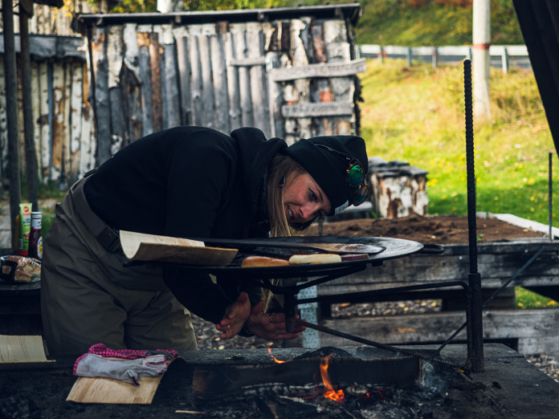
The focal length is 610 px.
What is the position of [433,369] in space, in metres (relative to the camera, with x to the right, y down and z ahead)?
(0.63, 0.66, 2.49)

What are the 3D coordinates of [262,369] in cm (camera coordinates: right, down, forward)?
(-7, 65, 248)

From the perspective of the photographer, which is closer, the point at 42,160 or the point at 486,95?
the point at 42,160

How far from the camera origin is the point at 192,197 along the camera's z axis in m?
2.20

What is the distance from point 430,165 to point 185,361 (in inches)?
450

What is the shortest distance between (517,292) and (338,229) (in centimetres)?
233

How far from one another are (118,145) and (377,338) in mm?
5417

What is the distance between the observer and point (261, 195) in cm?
246

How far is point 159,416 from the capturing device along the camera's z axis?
212 cm

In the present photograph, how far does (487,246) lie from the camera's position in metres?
4.35

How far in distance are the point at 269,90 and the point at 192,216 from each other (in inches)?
254

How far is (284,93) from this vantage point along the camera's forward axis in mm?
8396

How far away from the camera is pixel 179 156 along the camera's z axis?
2.30 meters

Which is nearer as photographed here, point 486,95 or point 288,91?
point 288,91

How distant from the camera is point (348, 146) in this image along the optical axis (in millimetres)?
2541

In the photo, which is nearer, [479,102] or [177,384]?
[177,384]

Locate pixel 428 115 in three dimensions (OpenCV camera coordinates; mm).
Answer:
(4071, -2580, 16583)

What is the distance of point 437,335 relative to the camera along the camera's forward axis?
4.45 m

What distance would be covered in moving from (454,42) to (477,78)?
13226mm

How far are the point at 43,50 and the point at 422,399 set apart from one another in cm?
1044

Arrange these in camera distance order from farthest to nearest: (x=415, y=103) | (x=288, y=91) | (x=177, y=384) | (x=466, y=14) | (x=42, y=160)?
(x=466, y=14)
(x=415, y=103)
(x=42, y=160)
(x=288, y=91)
(x=177, y=384)

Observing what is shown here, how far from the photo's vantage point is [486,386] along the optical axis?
235cm

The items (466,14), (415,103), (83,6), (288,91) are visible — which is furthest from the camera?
(466,14)
